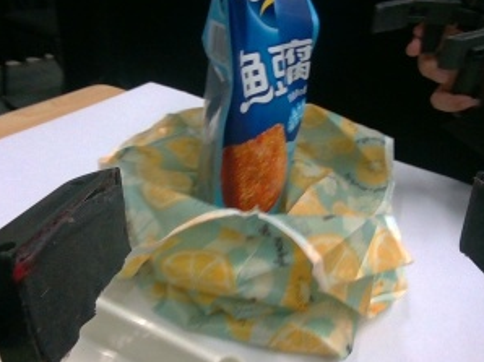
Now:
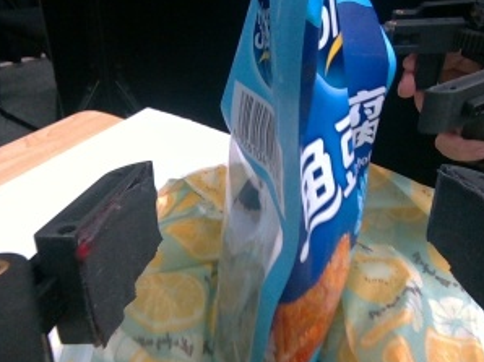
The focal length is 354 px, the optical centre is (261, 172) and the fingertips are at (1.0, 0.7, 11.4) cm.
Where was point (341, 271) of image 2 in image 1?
[279, 154]
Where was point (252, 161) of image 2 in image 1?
[219, 65]
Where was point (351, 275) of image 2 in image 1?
[293, 174]
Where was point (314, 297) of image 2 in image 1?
[254, 151]
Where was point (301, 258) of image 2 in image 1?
[241, 110]
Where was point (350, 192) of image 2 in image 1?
[281, 94]
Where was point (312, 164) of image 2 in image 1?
[251, 66]
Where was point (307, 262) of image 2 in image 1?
[247, 118]
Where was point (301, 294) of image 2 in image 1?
[243, 140]
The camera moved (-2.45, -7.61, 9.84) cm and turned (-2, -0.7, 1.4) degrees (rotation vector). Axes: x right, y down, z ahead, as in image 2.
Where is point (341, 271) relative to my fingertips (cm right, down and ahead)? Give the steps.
In image 1: (279, 154)
Lens distortion: small
With the camera's turn undone = (279, 154) rotated by (2, 0.7, -1.4) degrees = (283, 141)
Shift in y = 141 - 271 = -130 px
Pixels from centre = 141 - 172 = -31 px
Depth = (focal length * move down - pixels from centre * move ahead) / shift = (354 * (-7.61) - (-31) * 9.84) / (-130) = (-2693.94 - (-305.04)) / (-130) = -2388.9 / (-130) = 18.4 cm
Right of the camera = (x - centre x) * depth / focal length = (341 - 261) * 18.4 / 354 = 4.2 cm
Down from the camera = (y - centre y) * depth / focal length = (271 - 172) * 18.4 / 354 = 5.1 cm
Offset = (right, down, depth) - fingertips = (4.2, 5.1, 18.4) - (1.0, 0.7, 11.4) = (3.2, 4.4, 7.0) cm
Between the fingers? no
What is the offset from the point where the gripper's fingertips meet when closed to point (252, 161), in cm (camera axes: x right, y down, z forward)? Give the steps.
In image 1: (219, 65)
Lens distortion: small
With the camera's turn undone = (219, 65) rotated by (2, 0.7, -1.4) degrees = (220, 53)
Shift in y = 53 - 161 = -108 px
Pixels from centre = 53 - 172 = -119 px
Depth = (focal length * move down - pixels from centre * move ahead) / shift = (354 * (-7.61) - (-119) * 9.84) / (-108) = (-2693.94 - (-1170.96)) / (-108) = -1522.98 / (-108) = 14.1 cm
Right of the camera = (x - centre x) * depth / focal length = (252 - 261) * 14.1 / 354 = -0.4 cm
Down from the camera = (y - centre y) * depth / focal length = (161 - 172) * 14.1 / 354 = -0.4 cm
Offset = (right, down, depth) - fingertips = (-0.4, -0.4, 14.1) - (1.0, 0.7, 11.4) = (-1.4, -1.1, 2.7) cm
Between the fingers? no
